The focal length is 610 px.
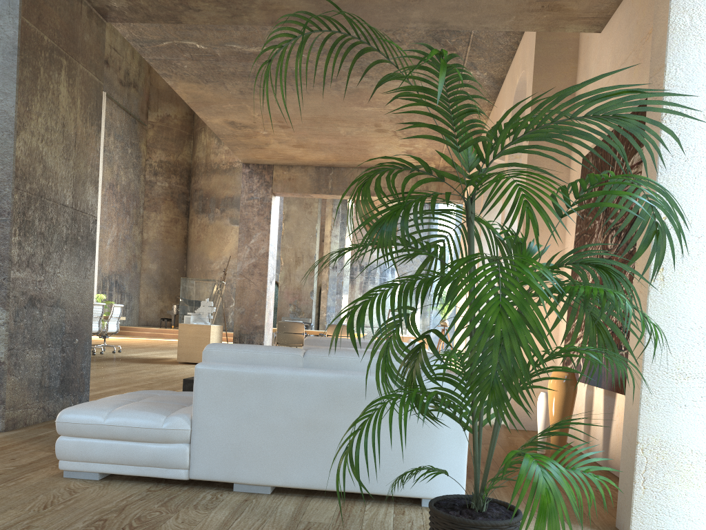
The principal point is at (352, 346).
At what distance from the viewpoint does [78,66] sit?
4.69 meters

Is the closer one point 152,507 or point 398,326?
point 398,326

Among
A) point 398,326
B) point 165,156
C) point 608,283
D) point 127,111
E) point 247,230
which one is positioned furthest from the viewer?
point 165,156

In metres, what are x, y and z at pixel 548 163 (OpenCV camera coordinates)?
(1.75, -1.64, 5.43)

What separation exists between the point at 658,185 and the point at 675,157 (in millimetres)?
897

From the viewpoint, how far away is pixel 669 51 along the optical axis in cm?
255

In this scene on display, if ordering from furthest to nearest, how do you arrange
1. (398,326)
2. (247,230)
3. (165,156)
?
(165,156) > (247,230) > (398,326)

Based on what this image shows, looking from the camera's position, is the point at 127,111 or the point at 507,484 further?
the point at 127,111

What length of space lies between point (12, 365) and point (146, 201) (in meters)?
23.5

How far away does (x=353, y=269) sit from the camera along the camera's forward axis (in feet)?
82.0

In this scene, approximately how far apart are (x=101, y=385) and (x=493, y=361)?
6404 millimetres

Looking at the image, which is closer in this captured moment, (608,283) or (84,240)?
(608,283)

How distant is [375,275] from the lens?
2493 cm

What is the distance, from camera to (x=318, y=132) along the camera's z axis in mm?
9479

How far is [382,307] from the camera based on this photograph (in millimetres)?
1738

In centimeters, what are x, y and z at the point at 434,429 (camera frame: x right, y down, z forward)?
(39, 39, 289)

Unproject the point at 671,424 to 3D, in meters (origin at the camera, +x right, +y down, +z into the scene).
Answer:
(1.36, 0.33, 2.59)

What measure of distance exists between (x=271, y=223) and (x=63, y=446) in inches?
360

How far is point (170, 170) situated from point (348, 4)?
23697 millimetres

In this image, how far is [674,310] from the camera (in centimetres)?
258

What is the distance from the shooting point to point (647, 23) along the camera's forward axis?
379 cm

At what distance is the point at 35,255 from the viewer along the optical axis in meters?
4.29

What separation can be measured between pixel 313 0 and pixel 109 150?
20604 mm
